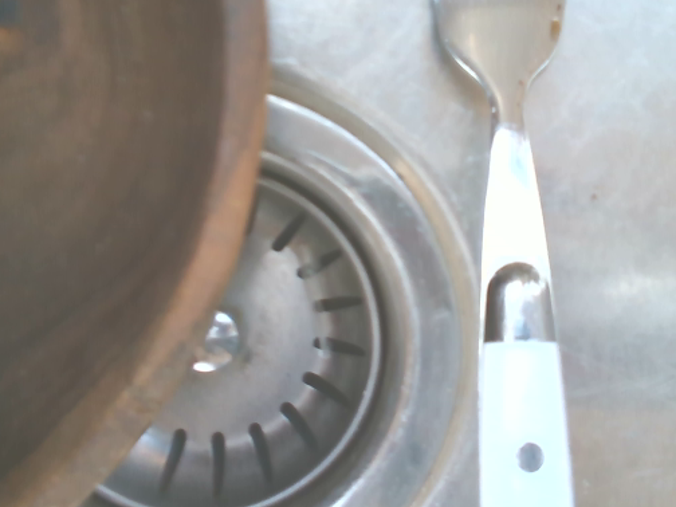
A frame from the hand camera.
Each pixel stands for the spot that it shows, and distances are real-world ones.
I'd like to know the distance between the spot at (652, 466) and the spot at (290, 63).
12.1 cm
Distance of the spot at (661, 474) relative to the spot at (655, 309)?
3.8 cm
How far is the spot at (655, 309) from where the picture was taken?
18.2 cm
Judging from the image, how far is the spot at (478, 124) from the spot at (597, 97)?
2.6 cm
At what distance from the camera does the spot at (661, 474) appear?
18.6 cm
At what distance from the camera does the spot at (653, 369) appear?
18.3 cm
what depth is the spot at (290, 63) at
17.6 cm
